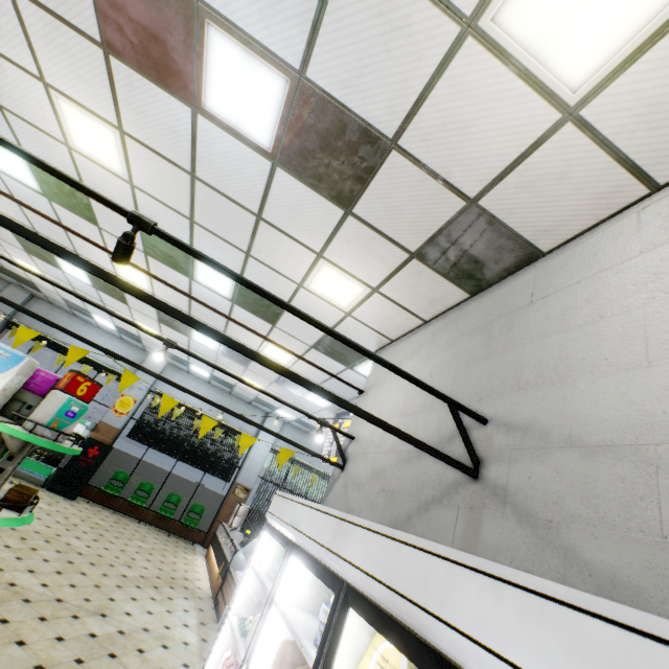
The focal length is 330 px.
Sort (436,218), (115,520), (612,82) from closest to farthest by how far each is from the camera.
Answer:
(612,82), (436,218), (115,520)

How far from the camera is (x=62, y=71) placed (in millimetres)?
3488

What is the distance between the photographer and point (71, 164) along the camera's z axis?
4.76 meters

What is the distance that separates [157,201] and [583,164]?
4.92 meters

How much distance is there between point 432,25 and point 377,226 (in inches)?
66.9

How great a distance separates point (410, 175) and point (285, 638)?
379 centimetres

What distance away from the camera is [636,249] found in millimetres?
2326

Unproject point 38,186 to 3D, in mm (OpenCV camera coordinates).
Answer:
(-4973, -2482, 5613)

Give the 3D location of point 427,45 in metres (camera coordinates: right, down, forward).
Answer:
(0.61, -1.91, 2.21)

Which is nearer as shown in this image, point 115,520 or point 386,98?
point 386,98

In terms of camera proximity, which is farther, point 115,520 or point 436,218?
point 115,520

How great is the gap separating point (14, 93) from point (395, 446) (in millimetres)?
6162

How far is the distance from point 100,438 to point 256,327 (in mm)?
8353

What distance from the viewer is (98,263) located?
7406 millimetres

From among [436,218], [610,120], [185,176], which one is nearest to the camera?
[610,120]

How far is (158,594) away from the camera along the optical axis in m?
6.23

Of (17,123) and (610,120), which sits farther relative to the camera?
(17,123)

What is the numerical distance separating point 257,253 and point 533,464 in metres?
4.13

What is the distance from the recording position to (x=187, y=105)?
3.26 metres

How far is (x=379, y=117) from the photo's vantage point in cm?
270

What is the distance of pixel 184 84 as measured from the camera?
3.09 m

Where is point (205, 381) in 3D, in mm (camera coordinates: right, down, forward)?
(-5111, 1841, 13242)

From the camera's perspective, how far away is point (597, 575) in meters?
1.59
